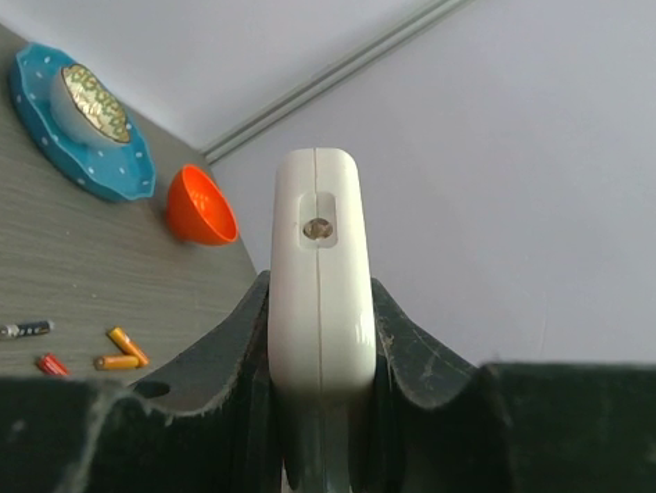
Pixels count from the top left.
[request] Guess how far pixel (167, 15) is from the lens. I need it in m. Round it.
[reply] Approximately 0.70 m.
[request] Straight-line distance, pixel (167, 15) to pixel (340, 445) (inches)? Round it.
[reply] Somewhere around 29 in.
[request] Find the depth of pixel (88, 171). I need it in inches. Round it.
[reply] Approximately 22 in.
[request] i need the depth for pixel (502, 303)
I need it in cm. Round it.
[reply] Estimated at 81 cm.
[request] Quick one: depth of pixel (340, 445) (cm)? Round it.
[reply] Approximately 9 cm.
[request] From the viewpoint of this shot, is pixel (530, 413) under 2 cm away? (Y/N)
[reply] N.
